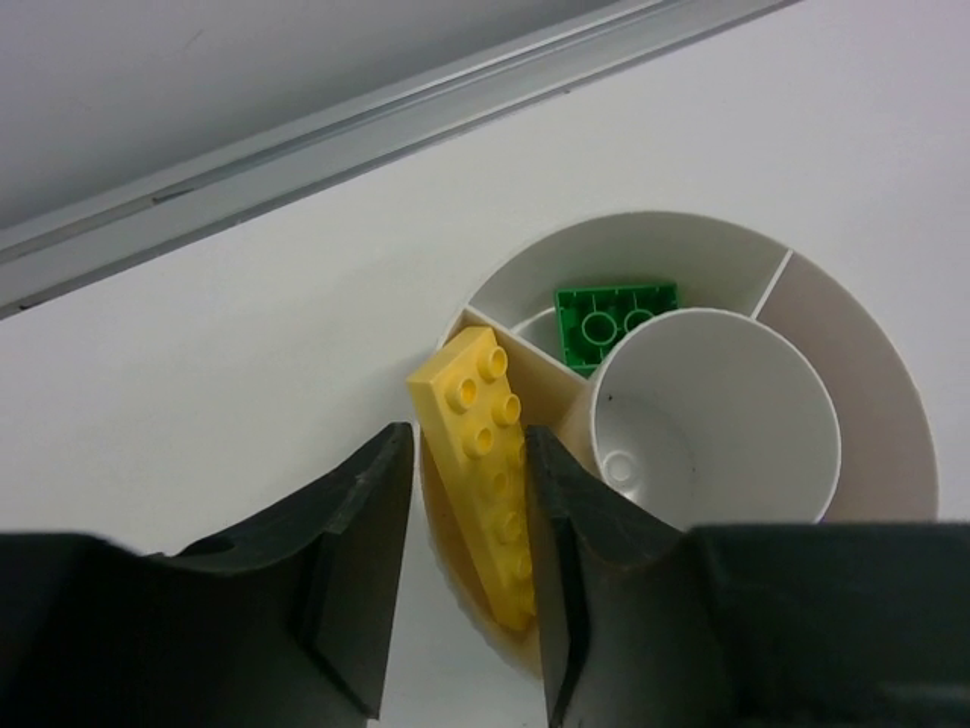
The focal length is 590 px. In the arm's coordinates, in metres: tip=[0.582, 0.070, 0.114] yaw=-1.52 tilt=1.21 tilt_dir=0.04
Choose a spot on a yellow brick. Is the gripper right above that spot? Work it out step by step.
Yellow brick: at (482, 455)
Where the gripper would land: (466, 441)
Gap right in the picture ≈ 0.005 m
Gap up in the picture ≈ -0.003 m
Picture right, in the arm's axes = (cos(yaw), sin(yaw)) = (cos(-1.52), sin(-1.52)) = (0.051, -0.999)
Picture up, in the arm's axes = (-sin(yaw), cos(yaw)) = (0.999, 0.051)
Move = gap right · picture right + gap up · picture up = 0.005 · (0.051, -0.999) + (-0.003) · (0.999, 0.051) = (-0.003, -0.005) m
Goal = tip + move = (0.582, 0.070) + (-0.003, -0.005) = (0.579, 0.065) m
Distance to move = √((-0.003)² + (-0.005)²) = 0.006 m
Lined up (within 0.02 m)? 0.006 < 0.02, so yes
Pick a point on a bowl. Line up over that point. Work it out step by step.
Bowl: at (876, 416)
Where the gripper would land: (466, 441)
Gap right in the picture ≈ 0.130 m
Gap up in the picture ≈ 0.013 m
Picture right, in the arm's axes = (cos(yaw), sin(yaw)) = (cos(-1.52), sin(-1.52)) = (0.051, -0.999)
Picture up, in the arm's axes = (-sin(yaw), cos(yaw)) = (0.999, 0.051)
Move = gap right · picture right + gap up · picture up = 0.130 · (0.051, -0.999) + 0.013 · (0.999, 0.051) = (0.020, -0.129) m
Goal = tip + move = (0.582, 0.070) + (0.020, -0.129) = (0.602, -0.059) m
Distance to move = √(0.020² + (-0.129)²) = 0.131 m
Already lined up (within 0.02 m)? 0.131 ≥ 0.02, so no
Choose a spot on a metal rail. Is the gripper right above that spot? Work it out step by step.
Metal rail: at (379, 129)
Where the gripper would land: (466, 441)
Gap right in the picture ≈ -0.049 m
Gap up in the picture ≈ 0.190 m
Picture right, in the arm's axes = (cos(yaw), sin(yaw)) = (cos(-1.52), sin(-1.52)) = (0.051, -0.999)
Picture up, in the arm's axes = (-sin(yaw), cos(yaw)) = (0.999, 0.051)
Move = gap right · picture right + gap up · picture up = -0.049 · (0.051, -0.999) + 0.190 · (0.999, 0.051) = (0.187, 0.059) m
Goal = tip + move = (0.582, 0.070) + (0.187, 0.059) = (0.769, 0.129) m
Distance to move = √(0.187² + 0.059²) = 0.196 m
Lined up (within 0.02 m)? 0.196 ≥ 0.02, so no
